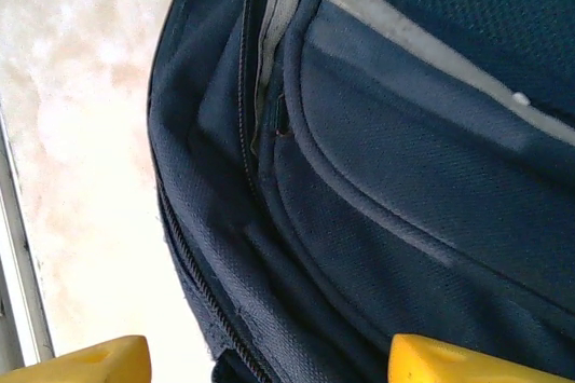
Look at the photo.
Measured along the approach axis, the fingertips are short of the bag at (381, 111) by 0.050 m.
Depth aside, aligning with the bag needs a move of 0.032 m to the right and 0.042 m up.
